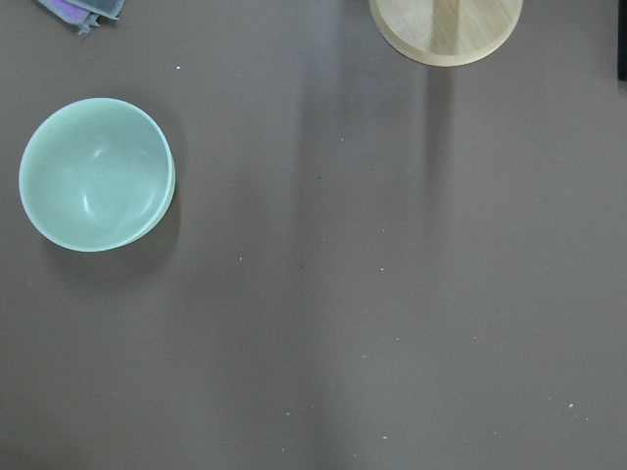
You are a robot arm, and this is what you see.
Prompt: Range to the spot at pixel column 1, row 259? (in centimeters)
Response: About 43.9 centimeters.

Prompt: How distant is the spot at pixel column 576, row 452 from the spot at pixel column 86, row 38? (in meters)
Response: Roughly 0.614 meters.

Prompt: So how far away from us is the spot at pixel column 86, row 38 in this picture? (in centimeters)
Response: It's about 46.7 centimeters away.

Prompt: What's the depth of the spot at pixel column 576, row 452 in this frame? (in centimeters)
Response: The camera is 39.5 centimeters from the spot at pixel column 576, row 452.

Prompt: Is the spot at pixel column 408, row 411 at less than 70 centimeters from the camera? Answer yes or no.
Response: Yes

